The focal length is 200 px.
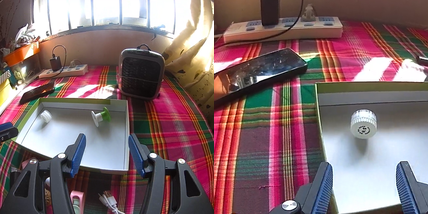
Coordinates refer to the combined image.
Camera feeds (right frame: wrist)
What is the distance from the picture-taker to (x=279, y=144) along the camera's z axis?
20.4 cm

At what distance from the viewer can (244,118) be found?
0.23 meters

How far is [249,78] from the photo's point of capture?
26.8 cm

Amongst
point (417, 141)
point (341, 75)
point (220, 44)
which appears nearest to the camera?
point (417, 141)

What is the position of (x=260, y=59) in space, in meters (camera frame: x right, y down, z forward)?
(-0.101, -0.076, 0.307)

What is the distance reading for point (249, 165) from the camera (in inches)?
7.27

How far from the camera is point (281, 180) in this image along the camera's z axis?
0.17m

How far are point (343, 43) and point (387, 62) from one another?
0.10 m

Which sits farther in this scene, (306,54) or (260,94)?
(306,54)

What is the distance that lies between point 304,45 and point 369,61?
0.13 meters

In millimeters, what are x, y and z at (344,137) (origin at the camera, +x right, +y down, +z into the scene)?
(25, 33, 209)

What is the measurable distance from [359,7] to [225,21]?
0.39m

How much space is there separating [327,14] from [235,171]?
1.531ft

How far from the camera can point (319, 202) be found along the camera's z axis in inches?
3.32

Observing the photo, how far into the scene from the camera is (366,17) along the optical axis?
0.51 meters

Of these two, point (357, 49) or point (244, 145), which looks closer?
point (244, 145)

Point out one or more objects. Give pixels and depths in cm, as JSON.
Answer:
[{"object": "white ribbed cap", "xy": [363, 123], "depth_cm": 19.2}]

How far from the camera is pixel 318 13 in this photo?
50.5cm
